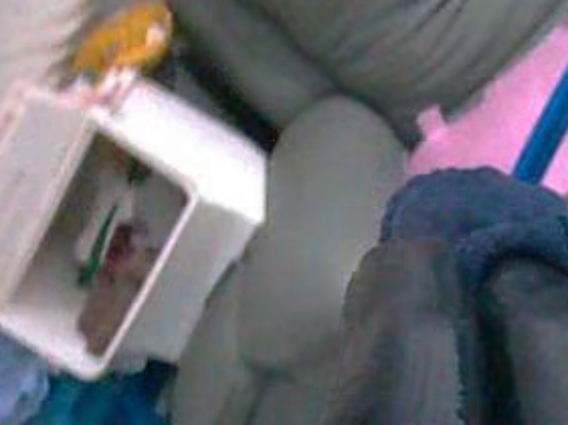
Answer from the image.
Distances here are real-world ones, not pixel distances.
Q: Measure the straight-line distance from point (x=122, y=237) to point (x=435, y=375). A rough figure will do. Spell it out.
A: four feet
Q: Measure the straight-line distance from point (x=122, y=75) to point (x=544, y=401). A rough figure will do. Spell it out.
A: four feet
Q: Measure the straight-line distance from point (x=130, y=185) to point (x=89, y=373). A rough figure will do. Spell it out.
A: one foot
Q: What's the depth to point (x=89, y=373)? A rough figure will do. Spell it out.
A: four feet
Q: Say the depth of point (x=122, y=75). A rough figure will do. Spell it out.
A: four feet
